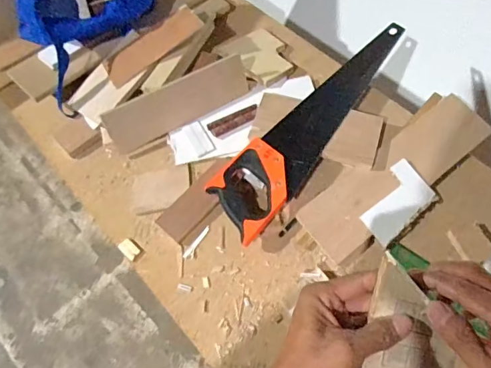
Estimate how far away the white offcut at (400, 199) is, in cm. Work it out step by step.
Edge pixels: (367, 227), (421, 176)
Real size ≈ 12.3 cm
Apparent size = √((421 − 367)² + (227 − 176)²) = 74 px
Focal length ≈ 440 px
Distance from the camera = focal length × real size / apparent size = 440 × 12.3 / 74 = 73.1 cm
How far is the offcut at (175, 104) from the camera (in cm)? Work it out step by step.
Edge pixels: (110, 137), (244, 68)
Real size ≈ 26.9 cm
Apparent size = √((244 − 110)² + (137 − 68)²) = 151 px
Distance from the camera = focal length × real size / apparent size = 440 × 26.9 / 151 = 78.4 cm
